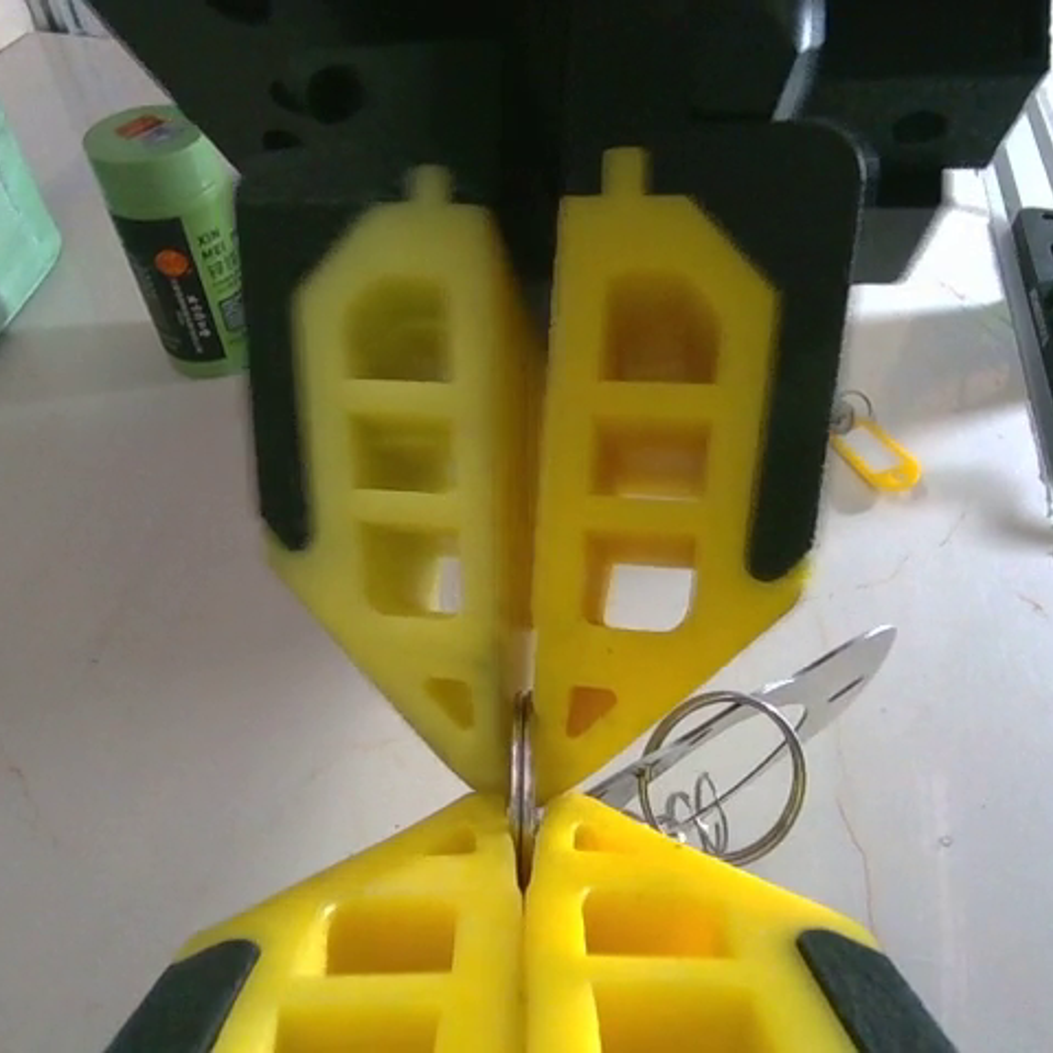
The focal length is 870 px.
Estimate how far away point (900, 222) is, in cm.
11.3
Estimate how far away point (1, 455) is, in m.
0.37
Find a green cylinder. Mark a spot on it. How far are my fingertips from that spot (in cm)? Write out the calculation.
Where the fingertips would meet: at (529, 846), depth: about 9.4 cm
Green cylinder: at (165, 180), depth: about 33.3 cm
Ahead = object depth - fingertip depth = 33.3 - 9.4 = 23.9 cm
Right of the fingertips: about -13.7 cm
Down from the fingertips: about -16.9 cm
Distance = sqrt(ahead^2 + right^2 + down^2) = sqrt(23.9^2 + (-13.7)^2 + (-16.9)^2) = 32.3 cm
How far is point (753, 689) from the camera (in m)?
0.30
